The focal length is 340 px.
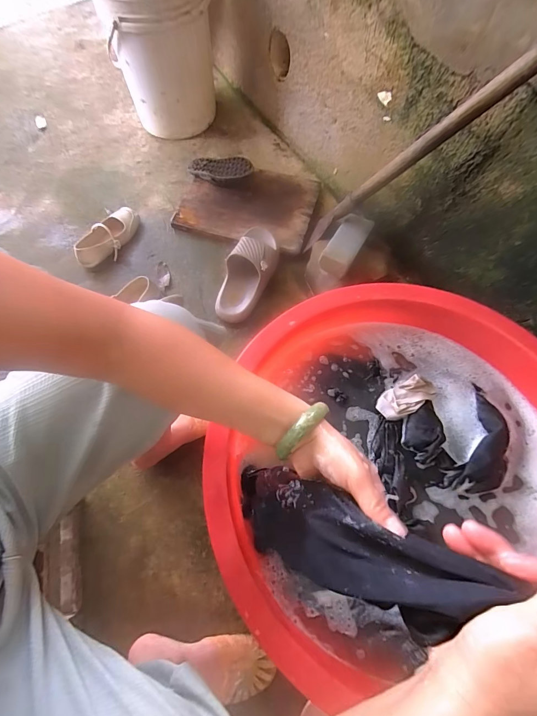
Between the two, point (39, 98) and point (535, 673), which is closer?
point (535, 673)

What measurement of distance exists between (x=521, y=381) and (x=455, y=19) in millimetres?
645

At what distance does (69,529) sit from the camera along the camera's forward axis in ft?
1.968

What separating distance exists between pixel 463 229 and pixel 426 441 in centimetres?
45.2

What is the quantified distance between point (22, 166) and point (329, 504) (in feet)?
3.924

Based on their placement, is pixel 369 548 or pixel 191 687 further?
pixel 191 687

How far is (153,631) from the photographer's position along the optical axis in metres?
0.583

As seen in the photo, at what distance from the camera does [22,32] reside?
1.064 m

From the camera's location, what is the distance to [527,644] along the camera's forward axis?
203mm

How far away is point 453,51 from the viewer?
1.924ft

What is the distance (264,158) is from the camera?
3.508 feet

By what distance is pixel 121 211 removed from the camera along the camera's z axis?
87.3 cm

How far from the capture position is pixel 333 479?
0.308m

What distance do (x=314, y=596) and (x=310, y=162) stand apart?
3.506 feet

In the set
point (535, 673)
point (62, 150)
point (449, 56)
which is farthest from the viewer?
point (62, 150)

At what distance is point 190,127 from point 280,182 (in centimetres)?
32.6

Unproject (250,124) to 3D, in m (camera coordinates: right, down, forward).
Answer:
(-0.061, -0.744, 1.057)

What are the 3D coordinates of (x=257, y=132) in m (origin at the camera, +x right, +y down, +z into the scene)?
(-0.037, -0.722, 1.062)

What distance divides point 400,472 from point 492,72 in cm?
67.5

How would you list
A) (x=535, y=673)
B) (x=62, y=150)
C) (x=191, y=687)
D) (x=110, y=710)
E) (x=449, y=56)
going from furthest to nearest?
1. (x=62, y=150)
2. (x=449, y=56)
3. (x=191, y=687)
4. (x=110, y=710)
5. (x=535, y=673)

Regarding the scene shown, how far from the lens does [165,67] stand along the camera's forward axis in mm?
817

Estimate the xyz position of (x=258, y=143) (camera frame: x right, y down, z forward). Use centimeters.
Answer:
(-3.5, -68.7, 106.3)

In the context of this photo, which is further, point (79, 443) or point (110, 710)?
point (79, 443)
